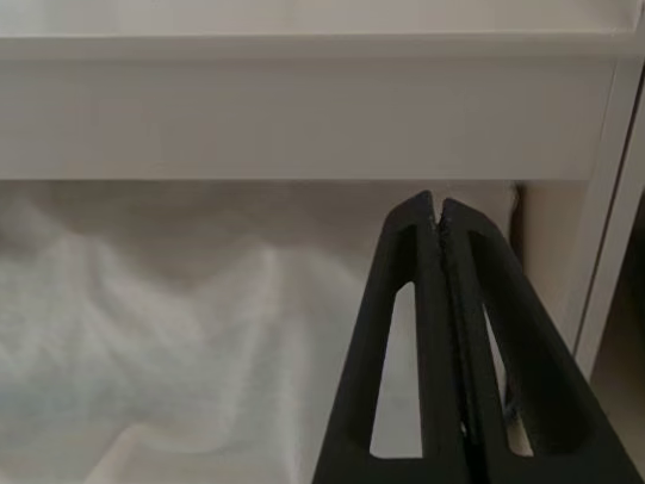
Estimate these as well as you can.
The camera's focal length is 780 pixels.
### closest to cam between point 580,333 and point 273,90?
Point 273,90.

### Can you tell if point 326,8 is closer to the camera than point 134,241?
Yes.

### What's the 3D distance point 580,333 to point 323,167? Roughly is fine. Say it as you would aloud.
Twenty-three centimetres.

